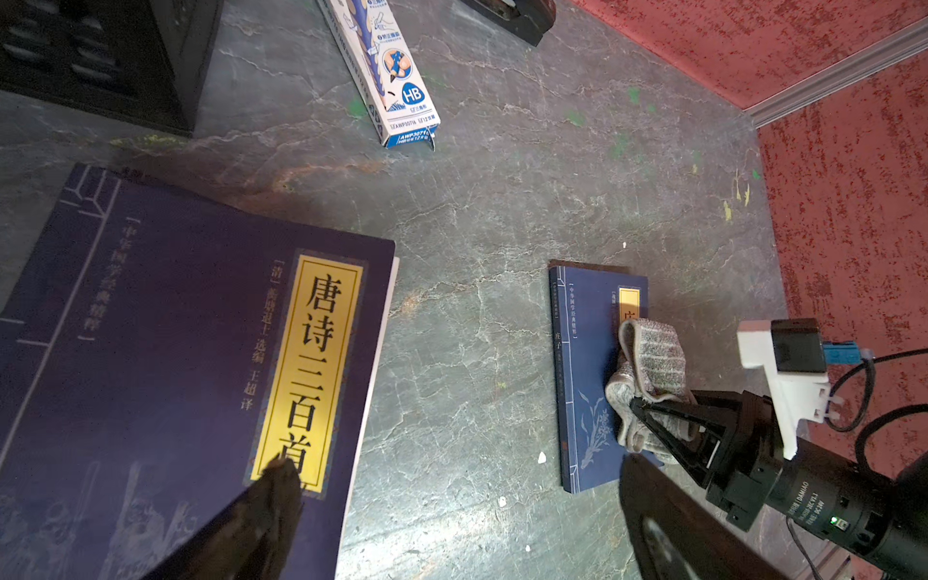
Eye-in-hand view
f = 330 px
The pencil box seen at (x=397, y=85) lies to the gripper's left.
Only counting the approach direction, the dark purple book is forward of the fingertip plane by 1.8 inches.
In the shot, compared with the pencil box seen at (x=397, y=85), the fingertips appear lower.
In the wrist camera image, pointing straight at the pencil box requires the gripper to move up.
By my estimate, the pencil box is 9.7 inches from the camera.
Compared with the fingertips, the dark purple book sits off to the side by 4.6 inches left.
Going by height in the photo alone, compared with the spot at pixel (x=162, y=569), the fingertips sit higher.
